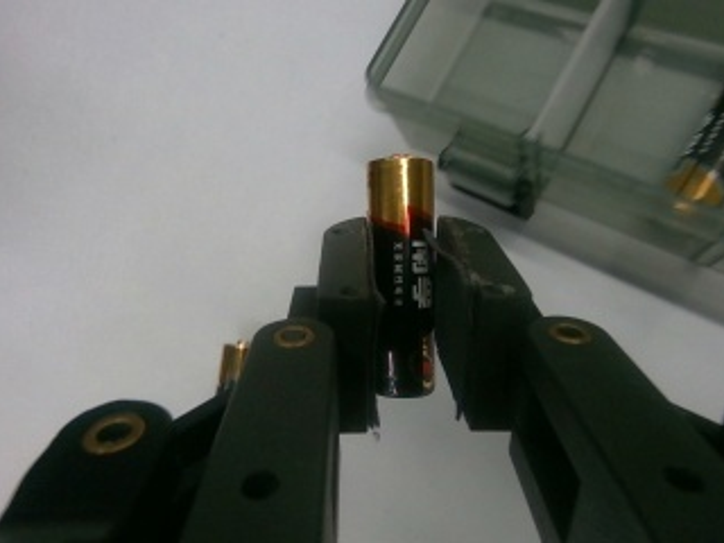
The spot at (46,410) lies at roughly 0.203 m from the camera.
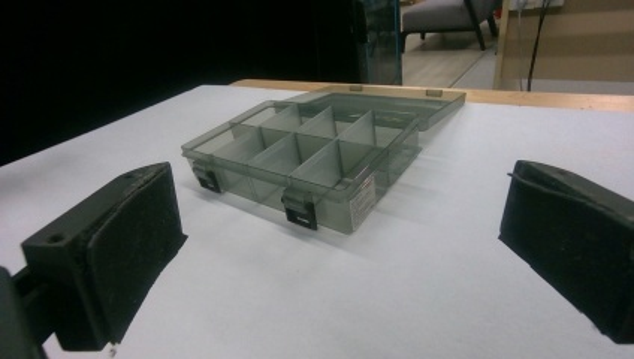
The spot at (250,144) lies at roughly 0.329 m from the camera.
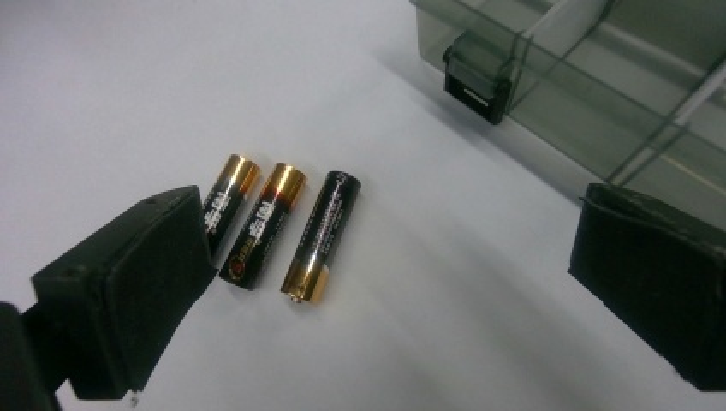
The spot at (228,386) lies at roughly 0.132 m from the camera.
